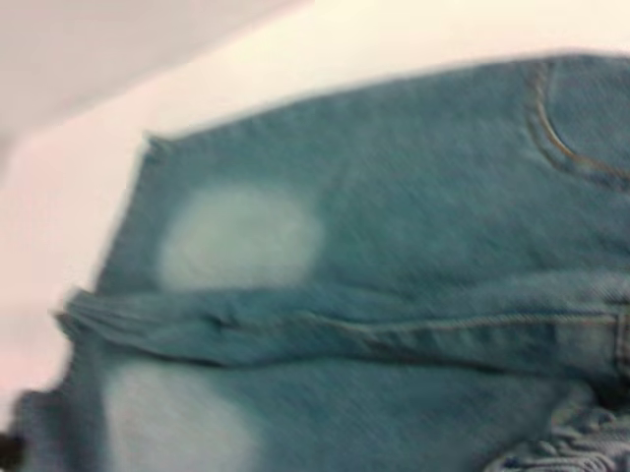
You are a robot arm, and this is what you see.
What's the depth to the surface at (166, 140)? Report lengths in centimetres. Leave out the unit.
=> 55.0
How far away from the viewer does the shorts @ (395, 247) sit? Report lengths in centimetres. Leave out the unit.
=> 33.5
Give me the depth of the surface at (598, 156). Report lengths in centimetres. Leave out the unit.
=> 27.7
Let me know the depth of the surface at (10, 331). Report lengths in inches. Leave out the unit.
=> 23.6
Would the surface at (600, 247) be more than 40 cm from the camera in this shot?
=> no
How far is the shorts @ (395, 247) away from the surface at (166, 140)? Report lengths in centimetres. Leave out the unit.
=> 29.9
